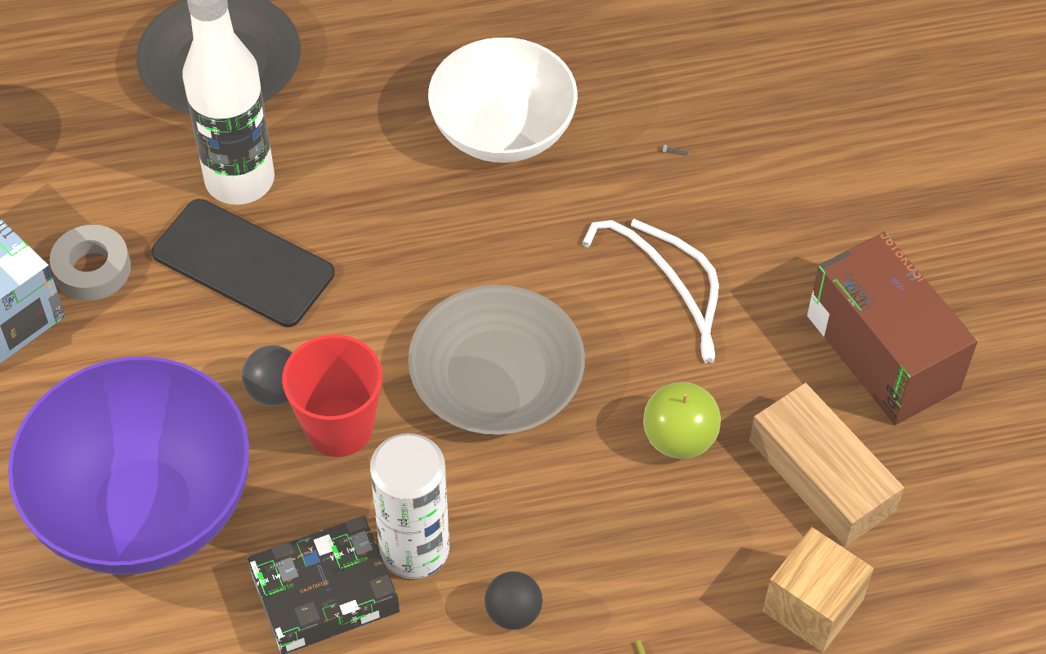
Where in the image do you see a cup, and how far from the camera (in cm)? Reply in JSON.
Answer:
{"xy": [334, 391], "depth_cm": 161.5}

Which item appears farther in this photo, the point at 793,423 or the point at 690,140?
the point at 690,140

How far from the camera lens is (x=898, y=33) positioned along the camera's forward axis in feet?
6.040

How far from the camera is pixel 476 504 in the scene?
157.7 cm

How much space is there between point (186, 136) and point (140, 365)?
0.282 meters

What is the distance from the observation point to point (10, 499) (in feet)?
5.175

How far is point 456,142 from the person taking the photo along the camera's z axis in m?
1.718

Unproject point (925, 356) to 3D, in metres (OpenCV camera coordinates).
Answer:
(0.308, 0.022, 1.565)

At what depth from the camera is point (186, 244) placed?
1.700 meters

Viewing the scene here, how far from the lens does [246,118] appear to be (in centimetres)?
164.7

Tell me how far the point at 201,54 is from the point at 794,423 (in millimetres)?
542

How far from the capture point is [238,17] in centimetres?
183.5

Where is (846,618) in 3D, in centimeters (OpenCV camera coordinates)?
(23.9, 21.5, 151.2)

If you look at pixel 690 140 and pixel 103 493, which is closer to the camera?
pixel 103 493

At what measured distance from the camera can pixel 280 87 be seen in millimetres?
1779

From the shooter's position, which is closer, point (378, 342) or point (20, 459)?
point (20, 459)

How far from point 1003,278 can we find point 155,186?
71.7 centimetres

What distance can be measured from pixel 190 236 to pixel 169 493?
0.240 metres
